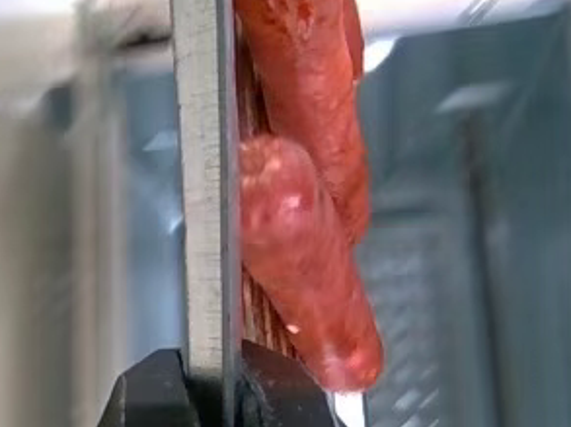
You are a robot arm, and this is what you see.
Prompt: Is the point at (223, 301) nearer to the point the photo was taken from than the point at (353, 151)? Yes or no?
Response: yes

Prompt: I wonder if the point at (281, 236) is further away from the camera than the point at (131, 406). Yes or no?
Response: yes

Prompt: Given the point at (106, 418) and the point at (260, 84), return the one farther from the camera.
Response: point at (260, 84)

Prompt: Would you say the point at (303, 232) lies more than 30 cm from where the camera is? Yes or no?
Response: no

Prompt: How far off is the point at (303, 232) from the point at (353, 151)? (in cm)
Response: 3.3

